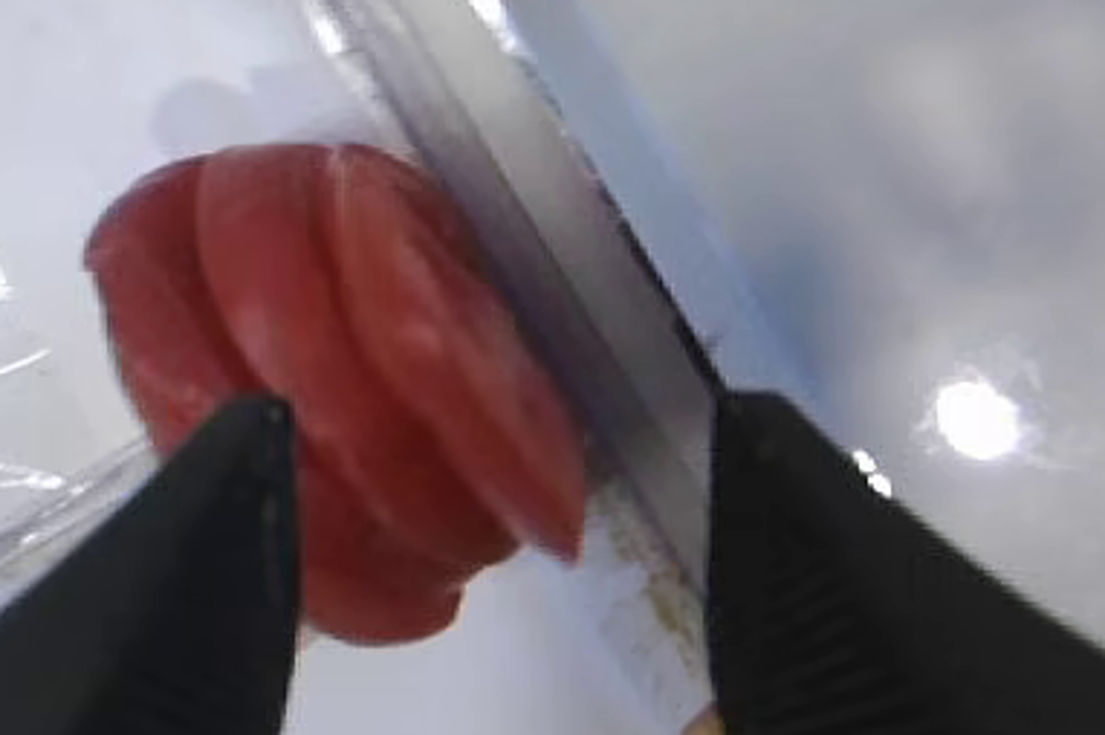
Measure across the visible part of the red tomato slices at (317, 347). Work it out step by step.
Actual size ≈ 8.7 cm
Endpoints: (209, 154), (462, 606)
Apparent size = √((462 - 209)² + (606 - 154)²) = 518 px
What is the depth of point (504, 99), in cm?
25.0
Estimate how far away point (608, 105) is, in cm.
24.5
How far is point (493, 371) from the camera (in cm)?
17.9
